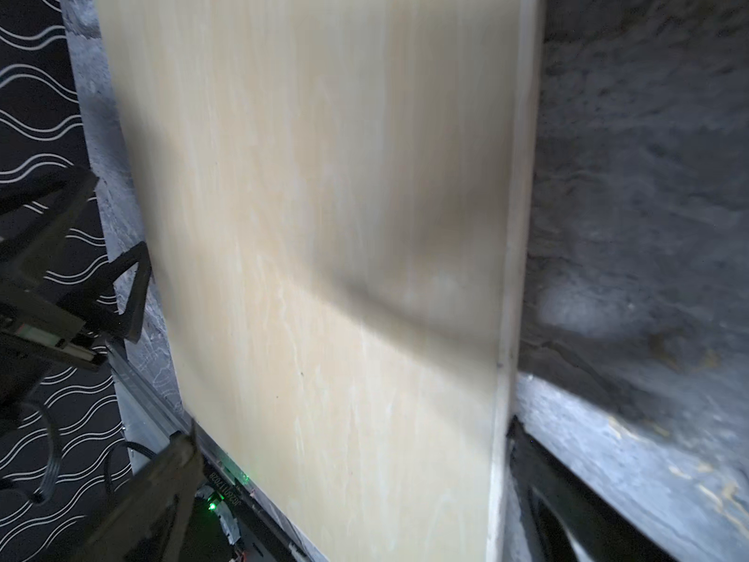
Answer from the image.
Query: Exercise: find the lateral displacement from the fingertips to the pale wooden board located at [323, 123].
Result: Left by 1.2 cm.
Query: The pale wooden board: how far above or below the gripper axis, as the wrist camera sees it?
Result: Up by 8.2 cm.
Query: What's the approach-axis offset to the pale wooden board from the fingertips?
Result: 6.4 cm.
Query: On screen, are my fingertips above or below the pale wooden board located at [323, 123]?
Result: Below.
